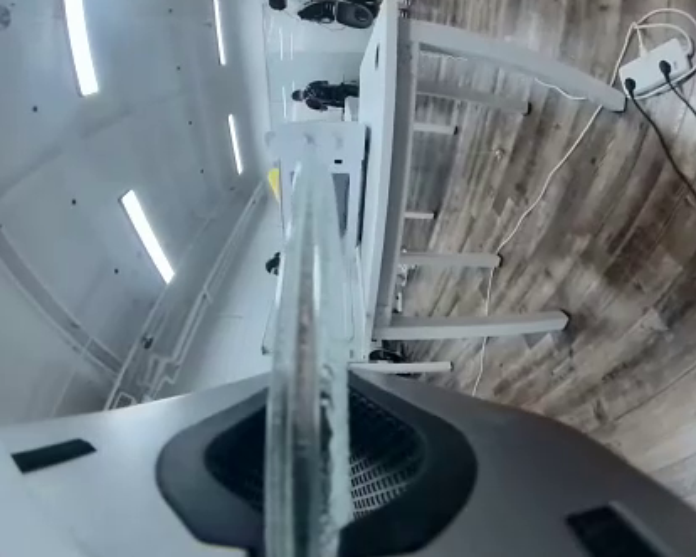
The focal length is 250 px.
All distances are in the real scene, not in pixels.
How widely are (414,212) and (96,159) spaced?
3.48m

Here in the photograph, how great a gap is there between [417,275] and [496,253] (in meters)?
1.20

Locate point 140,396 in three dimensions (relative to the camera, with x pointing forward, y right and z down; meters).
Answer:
(2.377, -2.433, 1.496)

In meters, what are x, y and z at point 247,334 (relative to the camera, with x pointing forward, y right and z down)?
(3.708, -1.519, 0.878)

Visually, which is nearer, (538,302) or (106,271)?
(538,302)

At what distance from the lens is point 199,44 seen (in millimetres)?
2982

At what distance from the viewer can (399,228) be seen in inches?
22.39

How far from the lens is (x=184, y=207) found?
3857 mm

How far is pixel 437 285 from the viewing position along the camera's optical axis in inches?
76.74

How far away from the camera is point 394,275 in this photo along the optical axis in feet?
2.09

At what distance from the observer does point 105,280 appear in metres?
2.33

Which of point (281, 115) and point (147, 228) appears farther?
point (281, 115)

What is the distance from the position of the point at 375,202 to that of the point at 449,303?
1.42m

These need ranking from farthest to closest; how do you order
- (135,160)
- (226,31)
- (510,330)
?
(226,31), (135,160), (510,330)

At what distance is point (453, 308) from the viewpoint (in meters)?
1.69

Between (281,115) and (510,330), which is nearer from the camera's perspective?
(510,330)

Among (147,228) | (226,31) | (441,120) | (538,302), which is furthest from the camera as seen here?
(226,31)

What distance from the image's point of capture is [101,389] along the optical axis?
2.07 meters

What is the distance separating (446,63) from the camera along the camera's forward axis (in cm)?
140.7

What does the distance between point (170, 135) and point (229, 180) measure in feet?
6.21

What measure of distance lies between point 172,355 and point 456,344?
10.617 ft

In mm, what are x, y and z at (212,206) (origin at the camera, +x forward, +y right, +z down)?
(4695, -2815, -1477)

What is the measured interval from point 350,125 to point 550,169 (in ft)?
2.66
